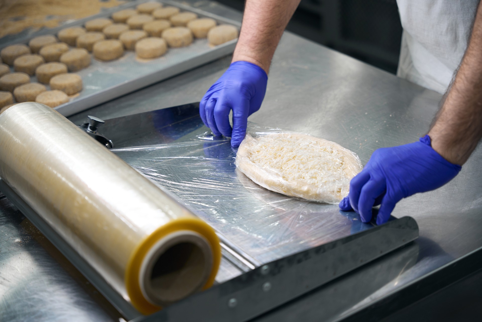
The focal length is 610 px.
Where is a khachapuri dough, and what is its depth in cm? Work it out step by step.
Pixel: (298, 166)
Edges: (236, 153), (354, 175)
Size in the image = √((354 - 236)² + (175 - 153)²) = 120 px
Actual size ≈ 18.8 cm
Depth = focal length × actual size / size in the image = 610 × 18.8 / 120 = 95.6 cm
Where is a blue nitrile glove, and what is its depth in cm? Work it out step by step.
Pixel: (397, 178)
Edges: (340, 206), (441, 156)
Size in the image = √((441 - 340)² + (206 - 156)²) = 113 px
Actual size ≈ 15.9 cm
Depth = focal length × actual size / size in the image = 610 × 15.9 / 113 = 85.8 cm
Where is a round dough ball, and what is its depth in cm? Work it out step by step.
Pixel: (28, 91)
Edges: (14, 95), (45, 87)
Size in the image = √((45 - 14)² + (95 - 87)²) = 32 px
Actual size ≈ 6.6 cm
Depth = focal length × actual size / size in the image = 610 × 6.6 / 32 = 125.8 cm
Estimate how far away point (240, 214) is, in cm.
89.3
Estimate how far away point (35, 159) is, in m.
0.822
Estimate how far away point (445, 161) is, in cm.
85.8
